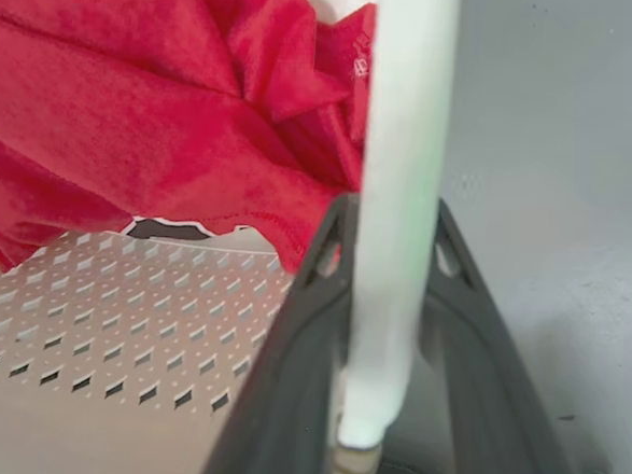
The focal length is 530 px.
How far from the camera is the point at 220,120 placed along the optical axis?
0.21 meters

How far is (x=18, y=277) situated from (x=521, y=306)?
0.31 m

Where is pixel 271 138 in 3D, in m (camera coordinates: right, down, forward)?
(-0.018, -0.041, 0.218)

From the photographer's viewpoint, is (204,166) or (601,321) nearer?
(204,166)

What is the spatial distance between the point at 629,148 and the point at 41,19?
12.89 inches

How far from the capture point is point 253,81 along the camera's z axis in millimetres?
214

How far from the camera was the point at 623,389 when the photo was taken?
1.255 feet

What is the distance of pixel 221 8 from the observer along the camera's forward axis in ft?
0.70

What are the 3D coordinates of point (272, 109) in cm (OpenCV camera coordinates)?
(-1.8, -5.4, 22.2)

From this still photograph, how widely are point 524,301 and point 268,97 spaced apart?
0.26 meters

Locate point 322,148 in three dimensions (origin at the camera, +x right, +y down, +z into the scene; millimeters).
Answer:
(2, -38, 224)

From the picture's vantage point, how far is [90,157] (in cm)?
21.0

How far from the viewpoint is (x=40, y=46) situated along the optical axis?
0.20 meters

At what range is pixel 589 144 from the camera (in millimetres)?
329

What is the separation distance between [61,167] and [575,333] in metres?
0.34

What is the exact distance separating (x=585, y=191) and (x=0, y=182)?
32.8 cm

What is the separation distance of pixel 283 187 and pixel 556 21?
22.4 cm

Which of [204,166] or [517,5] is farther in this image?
[517,5]

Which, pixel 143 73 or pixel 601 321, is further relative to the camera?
pixel 601 321

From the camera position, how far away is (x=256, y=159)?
21.3cm

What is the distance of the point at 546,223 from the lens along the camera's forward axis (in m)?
0.36
